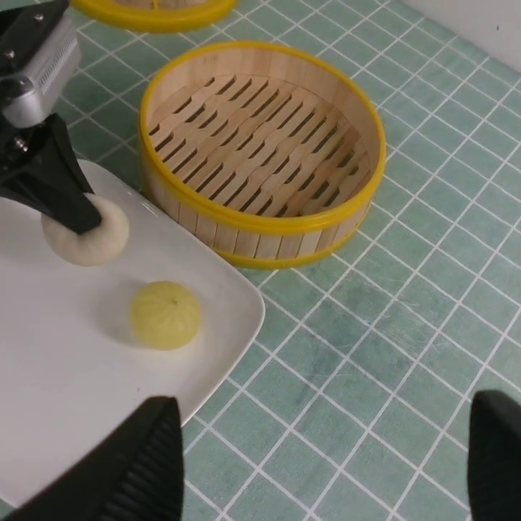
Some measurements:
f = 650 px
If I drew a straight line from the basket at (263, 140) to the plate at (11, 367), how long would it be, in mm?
~305 millimeters

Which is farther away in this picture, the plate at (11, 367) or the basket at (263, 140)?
That would be the basket.

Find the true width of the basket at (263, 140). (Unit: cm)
Roughly 22.6 centimeters.

